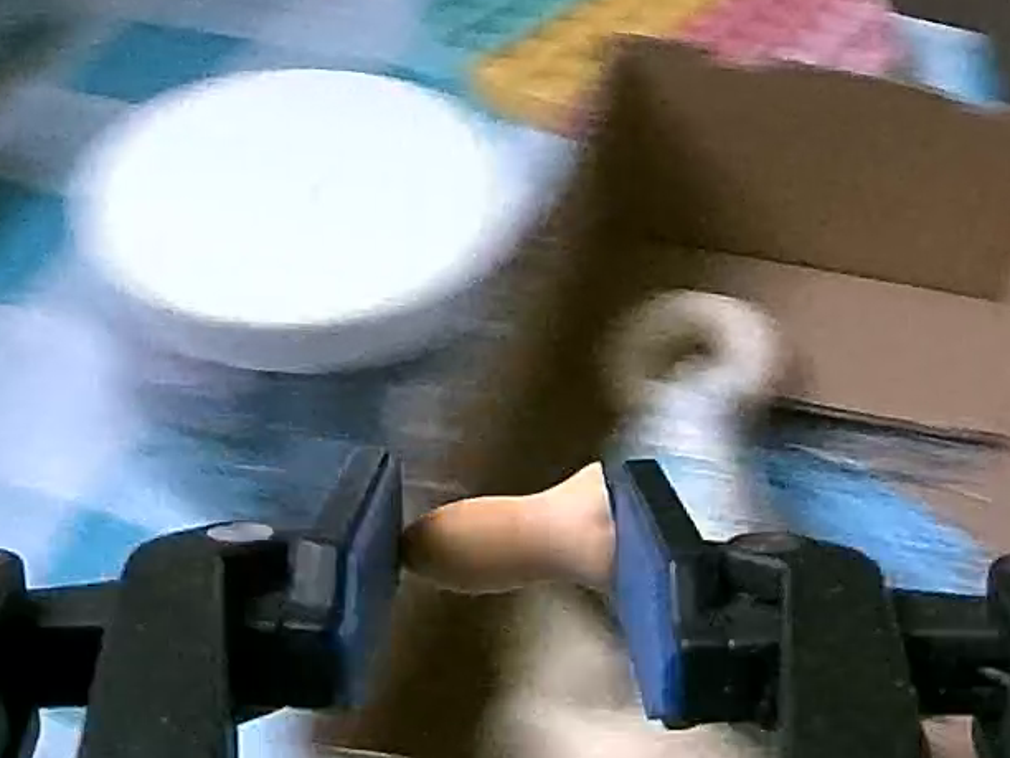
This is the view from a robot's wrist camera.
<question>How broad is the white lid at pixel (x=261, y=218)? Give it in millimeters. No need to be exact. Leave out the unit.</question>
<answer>96</answer>
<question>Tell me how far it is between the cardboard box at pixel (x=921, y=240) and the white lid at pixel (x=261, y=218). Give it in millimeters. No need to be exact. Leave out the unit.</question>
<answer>187</answer>
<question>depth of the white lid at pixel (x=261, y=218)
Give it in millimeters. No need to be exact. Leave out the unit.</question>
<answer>256</answer>
